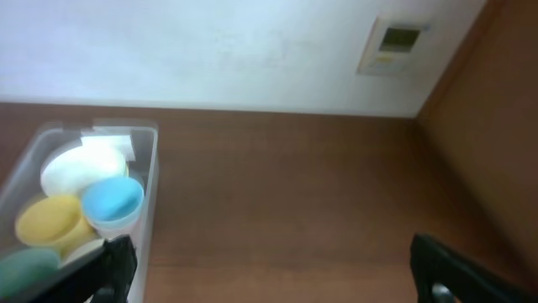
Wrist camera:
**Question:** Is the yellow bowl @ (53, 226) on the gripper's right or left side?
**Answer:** Left.

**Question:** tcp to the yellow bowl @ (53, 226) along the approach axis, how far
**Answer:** Around 22 centimetres.

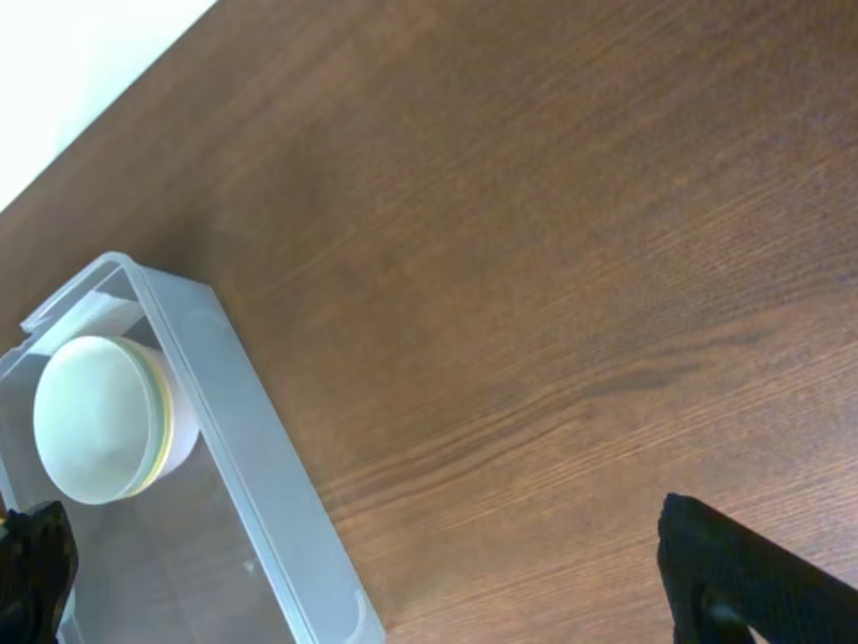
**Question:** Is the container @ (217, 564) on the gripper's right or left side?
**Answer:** Left.

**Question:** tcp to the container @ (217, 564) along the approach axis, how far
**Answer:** Around 26 centimetres.

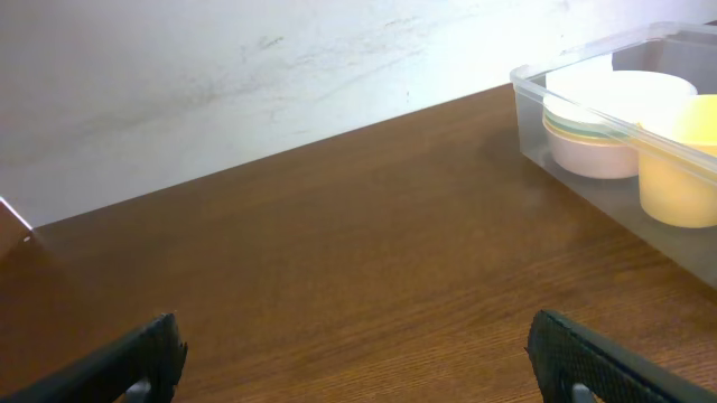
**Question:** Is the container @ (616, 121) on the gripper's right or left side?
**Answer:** Right.

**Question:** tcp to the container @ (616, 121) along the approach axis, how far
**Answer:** Around 20 centimetres.

